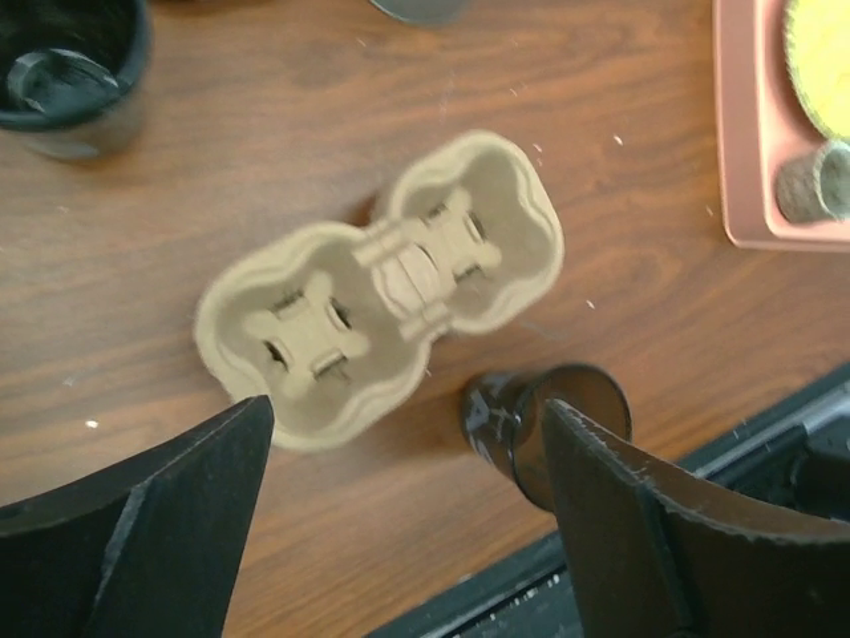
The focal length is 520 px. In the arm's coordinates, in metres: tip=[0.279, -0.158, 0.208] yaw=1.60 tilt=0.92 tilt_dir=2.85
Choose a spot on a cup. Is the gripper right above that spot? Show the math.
Cup: pixel (502, 404)
Where the gripper would land: (308, 370)
Offset right in the picture ≈ 0.106 m
Offset up in the picture ≈ -0.020 m
Picture right, in the arm's axes = (cos(yaw), sin(yaw)) = (cos(1.60), sin(1.60)) = (-0.029, 1.000)
Picture up, in the arm's axes = (-sin(yaw), cos(yaw)) = (-1.000, -0.029)
Move = offset right × picture right + offset up × picture up = 0.106 × (-0.029, 1.000) + (-0.020) × (-1.000, -0.029) = (0.017, 0.107) m
Target = tip + move = (0.279, -0.158) + (0.017, 0.107) = (0.296, -0.051) m
Distance to move = √(0.017² + 0.107²) = 0.108 m
Lined up (within 0.02 m)? 0.108 ≥ 0.02, so no
